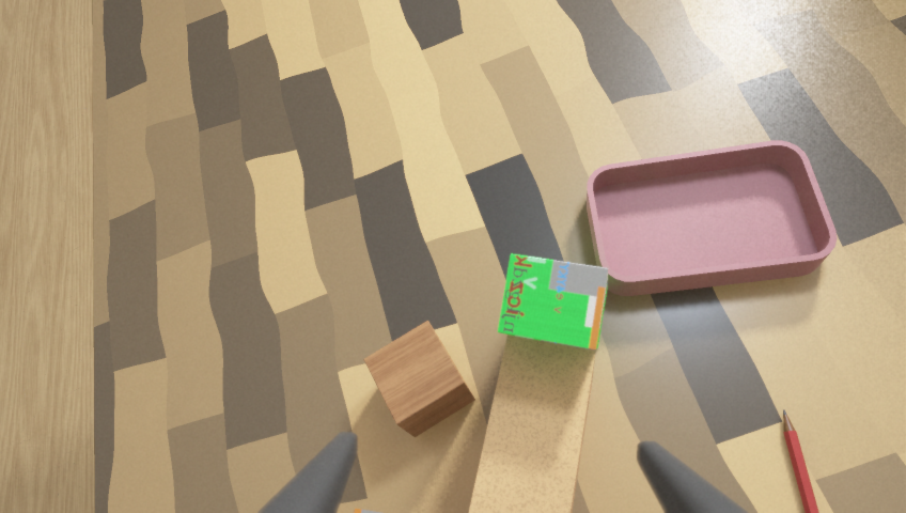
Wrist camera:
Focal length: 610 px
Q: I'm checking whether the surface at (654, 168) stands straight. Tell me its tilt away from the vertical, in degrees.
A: 0°
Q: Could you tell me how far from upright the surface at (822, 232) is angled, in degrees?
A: 0°
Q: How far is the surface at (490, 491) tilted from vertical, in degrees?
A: 90°
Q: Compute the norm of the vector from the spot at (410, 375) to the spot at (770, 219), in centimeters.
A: 27 cm
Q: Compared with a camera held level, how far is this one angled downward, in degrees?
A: 62°
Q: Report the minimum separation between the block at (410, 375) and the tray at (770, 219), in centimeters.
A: 12 cm
